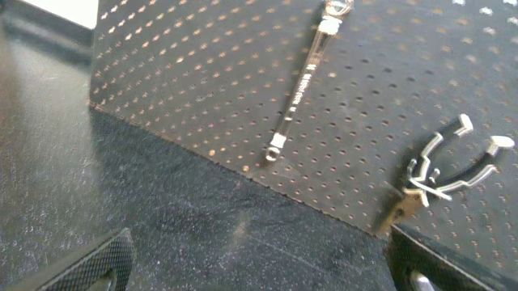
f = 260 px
**Fingertips to the pliers at (465,179): how far?**
About 26.8cm.

**How much farther forward along the gripper's pointing direction is the wrench at (301,85) than the fingertips?**
24.0cm ahead.

**How should I move — left/right, up/down — so the gripper aims at the wrench at (301,85)?**
It needs 4.0cm to the right and 0.1cm up.

